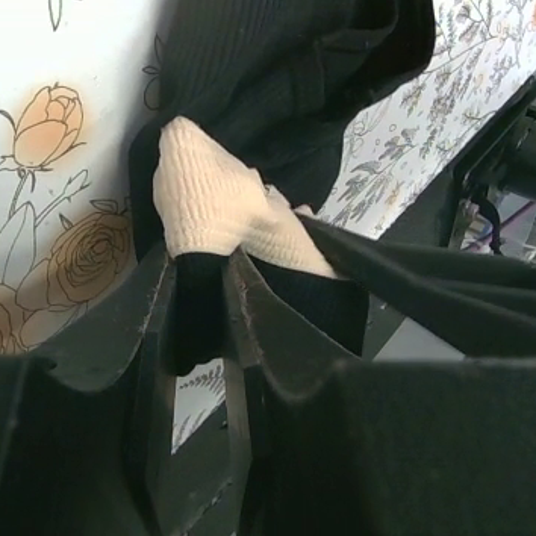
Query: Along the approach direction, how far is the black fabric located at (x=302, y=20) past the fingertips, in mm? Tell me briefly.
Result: The approach-axis offset between the TCP and the black fabric located at (x=302, y=20) is 50 mm.
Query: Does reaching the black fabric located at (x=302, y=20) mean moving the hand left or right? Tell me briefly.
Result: The black fabric located at (x=302, y=20) lies to the gripper's right.
